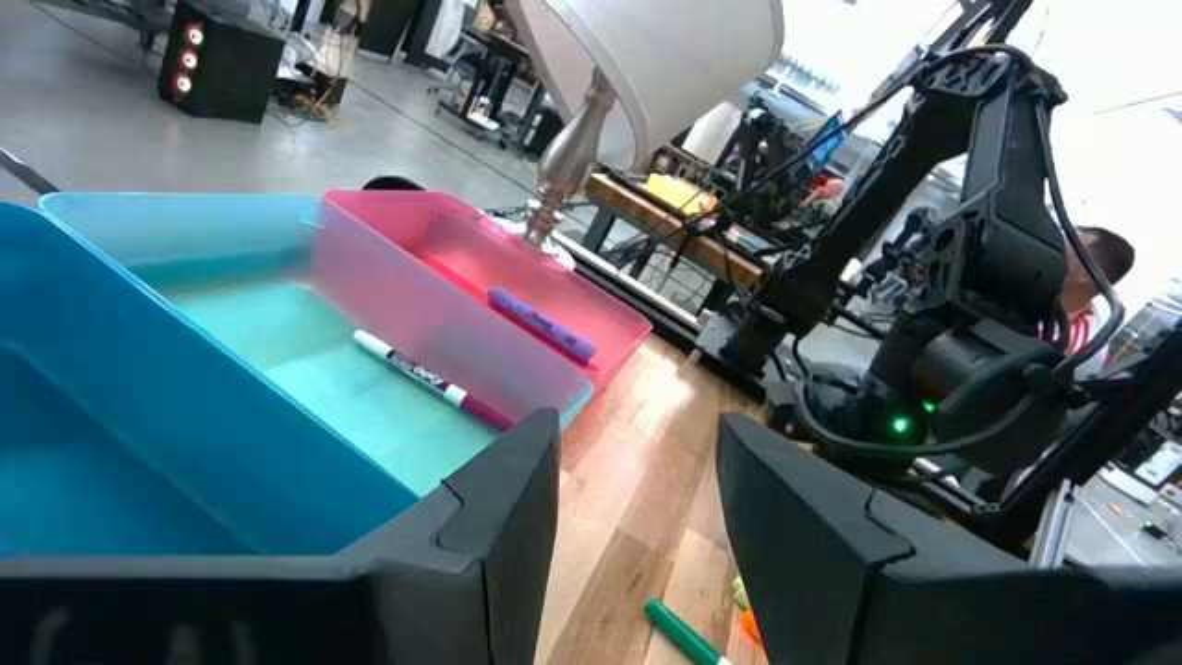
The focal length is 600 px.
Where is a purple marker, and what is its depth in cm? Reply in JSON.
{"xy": [536, 316], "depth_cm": 57.8}
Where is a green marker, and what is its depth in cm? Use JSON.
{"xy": [684, 634], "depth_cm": 32.1}
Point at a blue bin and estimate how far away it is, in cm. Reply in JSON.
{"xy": [170, 460], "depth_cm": 25.9}
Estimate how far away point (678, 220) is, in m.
1.903
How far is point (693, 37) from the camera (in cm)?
54.0
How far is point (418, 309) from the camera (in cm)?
42.4
